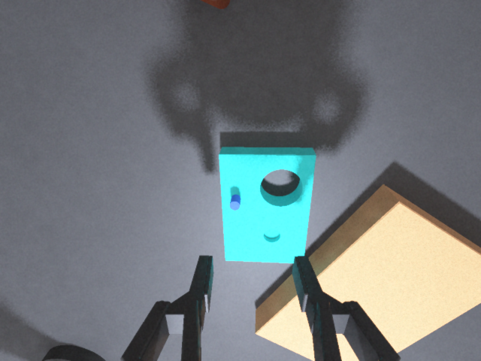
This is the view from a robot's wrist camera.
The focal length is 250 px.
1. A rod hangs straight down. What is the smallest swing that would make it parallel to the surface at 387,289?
90 degrees.
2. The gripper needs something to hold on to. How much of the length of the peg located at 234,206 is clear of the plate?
1.0cm.
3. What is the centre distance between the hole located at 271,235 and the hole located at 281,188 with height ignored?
4.4cm.
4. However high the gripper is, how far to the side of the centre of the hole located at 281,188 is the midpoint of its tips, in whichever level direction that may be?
3.8cm.
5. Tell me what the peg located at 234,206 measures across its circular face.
0.8cm.
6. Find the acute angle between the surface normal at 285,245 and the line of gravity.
0 degrees.
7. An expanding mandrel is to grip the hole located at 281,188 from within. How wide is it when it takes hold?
3.1cm.
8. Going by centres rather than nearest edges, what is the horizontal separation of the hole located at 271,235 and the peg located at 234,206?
4.5cm.
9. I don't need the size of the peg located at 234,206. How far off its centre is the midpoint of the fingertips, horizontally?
2.8cm.
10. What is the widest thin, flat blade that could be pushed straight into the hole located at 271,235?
1.4cm.
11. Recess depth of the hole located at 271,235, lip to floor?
0.4cm.
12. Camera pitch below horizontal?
63 degrees.
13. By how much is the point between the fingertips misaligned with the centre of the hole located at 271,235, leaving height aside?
1.8cm.
